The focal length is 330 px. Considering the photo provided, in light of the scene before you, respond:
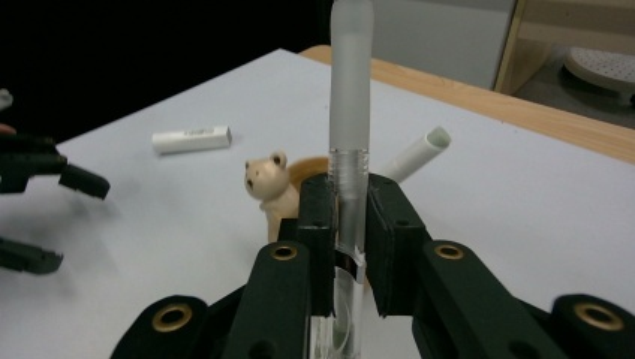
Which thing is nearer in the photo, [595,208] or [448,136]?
[448,136]

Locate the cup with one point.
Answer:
(309, 169)

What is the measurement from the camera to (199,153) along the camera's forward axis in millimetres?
381

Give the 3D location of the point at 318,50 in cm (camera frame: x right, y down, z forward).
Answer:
(0.3, -24.7, 62.3)

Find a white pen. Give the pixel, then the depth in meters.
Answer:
(418, 153), 0.166 meters

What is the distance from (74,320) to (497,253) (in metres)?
0.32

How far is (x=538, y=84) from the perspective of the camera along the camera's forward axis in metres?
1.52

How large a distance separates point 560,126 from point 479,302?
418mm

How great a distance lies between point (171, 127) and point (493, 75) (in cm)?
134.2

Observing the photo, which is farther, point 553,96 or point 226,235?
point 553,96

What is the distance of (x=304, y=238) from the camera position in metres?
0.08

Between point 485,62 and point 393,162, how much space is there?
1403mm

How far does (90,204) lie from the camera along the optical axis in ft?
1.10

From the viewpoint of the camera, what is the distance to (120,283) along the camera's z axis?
0.849 feet

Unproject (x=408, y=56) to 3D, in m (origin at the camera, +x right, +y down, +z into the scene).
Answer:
(0.429, -0.581, 1.529)

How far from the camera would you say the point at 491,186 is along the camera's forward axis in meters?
0.29

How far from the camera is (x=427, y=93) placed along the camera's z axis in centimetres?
46.3

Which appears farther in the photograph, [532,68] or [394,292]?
[532,68]

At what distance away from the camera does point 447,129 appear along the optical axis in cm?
36.0
